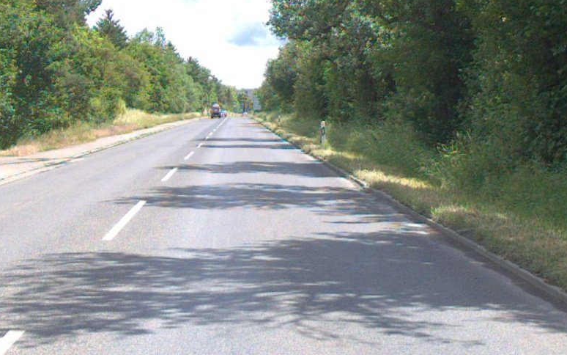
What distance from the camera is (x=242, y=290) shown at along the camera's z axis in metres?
10.2

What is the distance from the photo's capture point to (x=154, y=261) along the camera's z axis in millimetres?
12242

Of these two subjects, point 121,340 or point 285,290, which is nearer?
point 121,340

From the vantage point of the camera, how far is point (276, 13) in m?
63.6

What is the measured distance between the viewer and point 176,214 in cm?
1771

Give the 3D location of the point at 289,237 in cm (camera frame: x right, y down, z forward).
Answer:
(7, 69, 1463)

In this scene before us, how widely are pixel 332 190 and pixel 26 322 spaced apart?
1537cm

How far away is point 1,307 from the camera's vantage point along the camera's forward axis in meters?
9.32

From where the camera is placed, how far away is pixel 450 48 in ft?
103

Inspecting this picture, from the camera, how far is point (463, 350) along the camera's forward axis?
7.87 metres

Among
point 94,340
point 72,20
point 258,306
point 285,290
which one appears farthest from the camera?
point 72,20

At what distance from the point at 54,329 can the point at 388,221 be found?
29.5ft

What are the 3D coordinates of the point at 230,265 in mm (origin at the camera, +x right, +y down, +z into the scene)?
(-524, 824, 11660)

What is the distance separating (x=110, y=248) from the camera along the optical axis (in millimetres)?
13344

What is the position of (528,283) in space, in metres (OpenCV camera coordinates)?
(2.23, 0.92, 10.88)

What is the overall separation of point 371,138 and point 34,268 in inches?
1284

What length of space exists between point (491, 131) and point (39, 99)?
29.5 meters

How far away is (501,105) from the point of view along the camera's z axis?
23.8 m

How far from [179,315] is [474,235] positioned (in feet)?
19.8

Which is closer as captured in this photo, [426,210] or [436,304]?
[436,304]

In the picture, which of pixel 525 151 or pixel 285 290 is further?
pixel 525 151

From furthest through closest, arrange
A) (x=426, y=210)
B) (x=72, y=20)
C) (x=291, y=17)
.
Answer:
(x=291, y=17)
(x=72, y=20)
(x=426, y=210)

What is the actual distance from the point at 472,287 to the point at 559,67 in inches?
491
